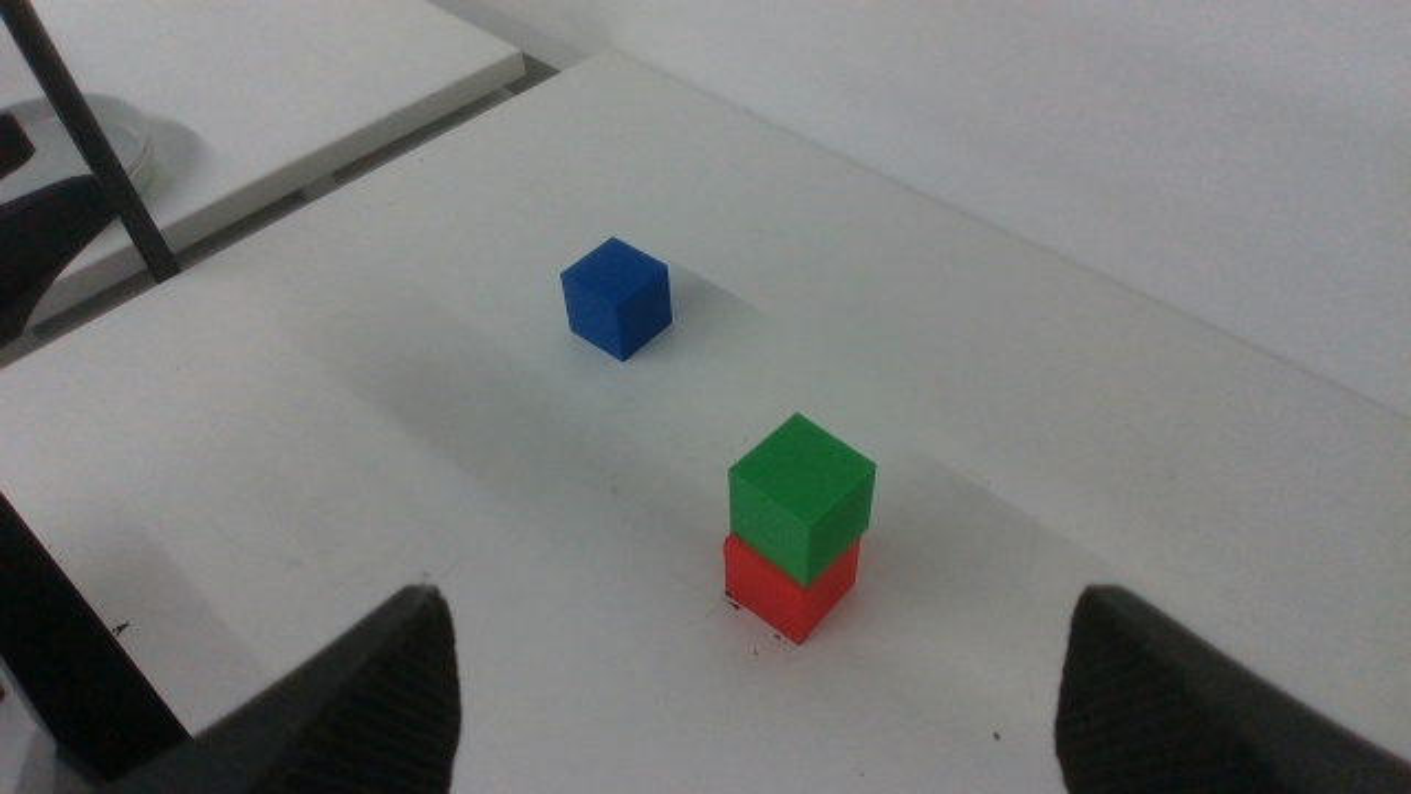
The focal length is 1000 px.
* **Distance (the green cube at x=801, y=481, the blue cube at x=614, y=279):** 9.3 inches.
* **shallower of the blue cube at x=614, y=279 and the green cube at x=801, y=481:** The green cube.
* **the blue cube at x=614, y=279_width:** 2.9 inches.
